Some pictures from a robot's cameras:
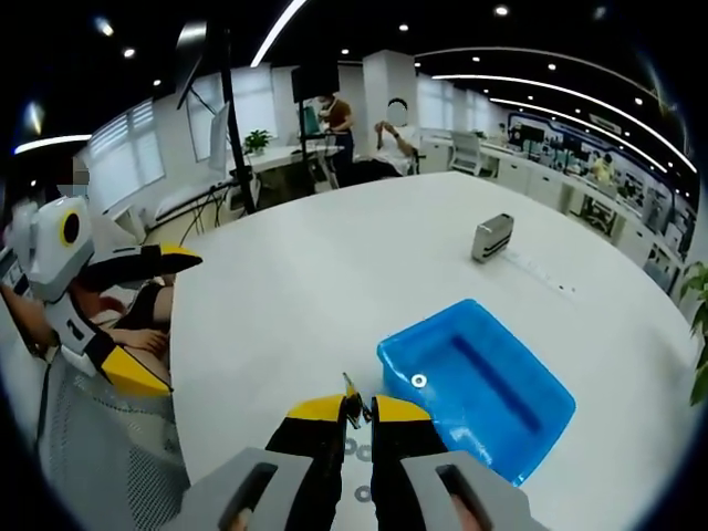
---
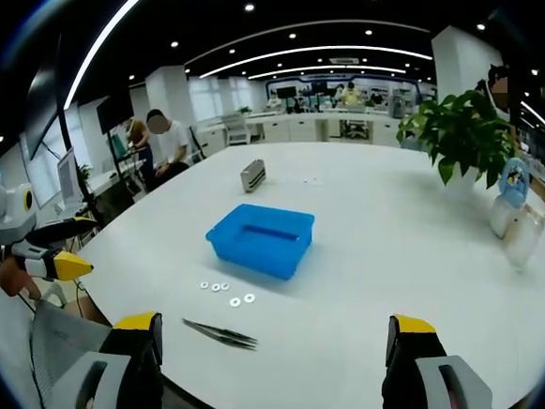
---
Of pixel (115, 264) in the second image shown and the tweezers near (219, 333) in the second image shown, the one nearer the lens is the tweezers near (219, 333) in the second image shown.
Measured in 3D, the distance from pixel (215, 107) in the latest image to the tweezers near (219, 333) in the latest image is 226.7 in.
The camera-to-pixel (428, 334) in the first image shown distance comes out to 8.5 in.
